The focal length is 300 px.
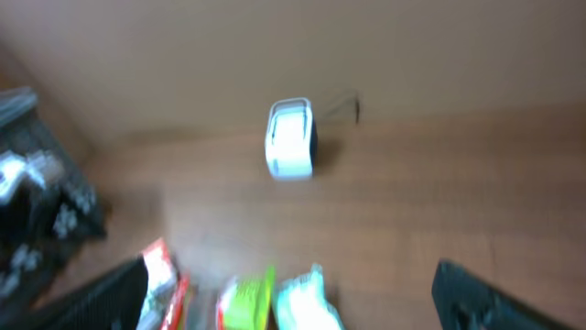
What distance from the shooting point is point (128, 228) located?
0.61 meters

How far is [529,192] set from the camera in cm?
41.3

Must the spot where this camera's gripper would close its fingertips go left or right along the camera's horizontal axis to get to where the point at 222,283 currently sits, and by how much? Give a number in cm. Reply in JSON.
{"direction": "left", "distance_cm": 10.1}

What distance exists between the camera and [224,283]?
0.45 meters

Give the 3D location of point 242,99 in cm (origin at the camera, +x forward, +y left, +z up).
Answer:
(71.4, 11.5, 15.5)

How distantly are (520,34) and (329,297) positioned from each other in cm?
50.5

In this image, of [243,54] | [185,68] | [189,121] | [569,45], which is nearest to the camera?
[569,45]

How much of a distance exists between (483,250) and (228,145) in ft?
1.88

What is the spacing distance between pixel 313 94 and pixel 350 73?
0.307ft

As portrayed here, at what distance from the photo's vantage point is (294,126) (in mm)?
579

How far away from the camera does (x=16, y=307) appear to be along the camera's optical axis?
510 millimetres

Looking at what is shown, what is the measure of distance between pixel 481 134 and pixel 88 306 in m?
0.60

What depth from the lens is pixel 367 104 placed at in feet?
2.07

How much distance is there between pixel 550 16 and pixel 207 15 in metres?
0.59

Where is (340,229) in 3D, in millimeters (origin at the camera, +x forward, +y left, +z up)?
(460, -77, -101)

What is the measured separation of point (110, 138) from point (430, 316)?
1.01 meters

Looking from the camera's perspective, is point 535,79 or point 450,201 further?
point 535,79

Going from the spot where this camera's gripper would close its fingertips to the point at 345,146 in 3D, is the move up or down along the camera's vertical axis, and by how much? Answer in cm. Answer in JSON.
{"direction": "up", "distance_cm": 7.1}

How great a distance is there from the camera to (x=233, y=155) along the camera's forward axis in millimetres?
711

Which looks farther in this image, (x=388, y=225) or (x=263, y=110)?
(x=263, y=110)

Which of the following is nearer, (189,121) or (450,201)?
(450,201)

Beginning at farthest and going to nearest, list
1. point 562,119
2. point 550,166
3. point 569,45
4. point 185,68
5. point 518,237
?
point 185,68 > point 562,119 > point 569,45 > point 550,166 > point 518,237

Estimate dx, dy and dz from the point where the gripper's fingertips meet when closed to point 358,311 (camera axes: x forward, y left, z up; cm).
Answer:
(26.6, -8.3, -14.5)

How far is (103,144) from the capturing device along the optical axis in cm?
97.8

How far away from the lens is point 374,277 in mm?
387

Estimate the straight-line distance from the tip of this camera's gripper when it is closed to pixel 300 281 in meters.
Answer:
0.34

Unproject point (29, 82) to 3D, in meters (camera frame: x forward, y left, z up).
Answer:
(0.835, 0.739, 0.232)
